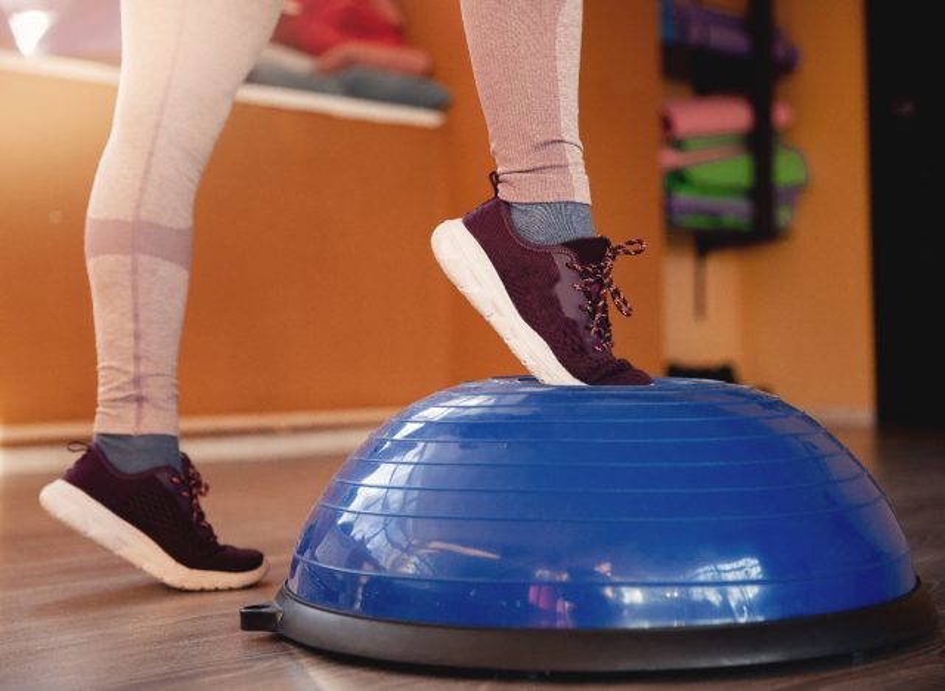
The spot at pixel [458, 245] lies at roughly 1.6 meters from the camera.
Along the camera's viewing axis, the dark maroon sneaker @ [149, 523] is 1.7 meters out.
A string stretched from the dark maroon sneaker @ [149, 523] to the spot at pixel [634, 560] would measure 0.6 meters.
